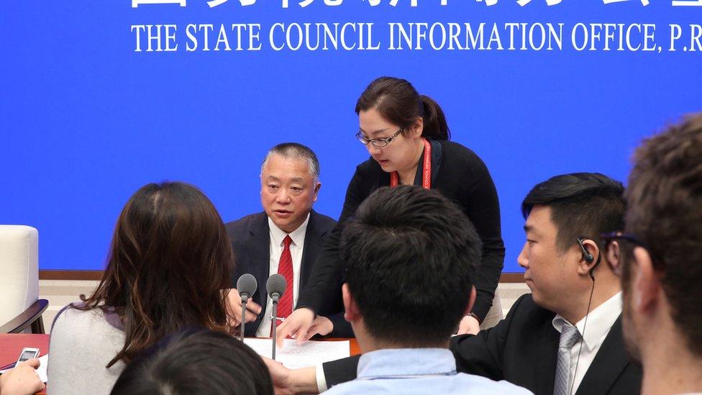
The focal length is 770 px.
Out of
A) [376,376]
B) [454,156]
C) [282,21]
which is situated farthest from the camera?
[282,21]

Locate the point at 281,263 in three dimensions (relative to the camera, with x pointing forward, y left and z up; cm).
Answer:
(308, 28, -27)

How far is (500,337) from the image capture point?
6.70ft

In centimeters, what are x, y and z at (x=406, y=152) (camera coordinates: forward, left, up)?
(287, -21, 17)

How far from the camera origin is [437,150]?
295 centimetres

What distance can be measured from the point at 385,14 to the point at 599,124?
1359mm

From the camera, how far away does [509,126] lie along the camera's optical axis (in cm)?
438

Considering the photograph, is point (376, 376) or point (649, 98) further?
point (649, 98)

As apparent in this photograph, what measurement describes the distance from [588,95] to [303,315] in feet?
8.24

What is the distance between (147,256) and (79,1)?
10.7 ft

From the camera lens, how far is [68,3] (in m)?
4.47

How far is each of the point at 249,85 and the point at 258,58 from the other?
161 millimetres

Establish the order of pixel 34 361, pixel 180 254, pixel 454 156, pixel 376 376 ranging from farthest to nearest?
pixel 454 156, pixel 34 361, pixel 180 254, pixel 376 376

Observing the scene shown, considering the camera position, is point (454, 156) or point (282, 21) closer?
point (454, 156)

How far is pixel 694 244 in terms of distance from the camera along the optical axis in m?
0.74

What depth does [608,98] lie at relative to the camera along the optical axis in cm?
433

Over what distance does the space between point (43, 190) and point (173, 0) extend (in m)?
1.38

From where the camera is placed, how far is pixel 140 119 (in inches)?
177

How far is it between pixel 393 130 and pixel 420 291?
5.27 ft

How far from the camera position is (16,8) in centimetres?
452

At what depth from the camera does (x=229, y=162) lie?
14.7 ft

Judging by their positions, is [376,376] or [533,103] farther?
[533,103]

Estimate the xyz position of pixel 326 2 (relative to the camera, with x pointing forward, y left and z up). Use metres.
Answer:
(4.28, 0.13, 1.09)
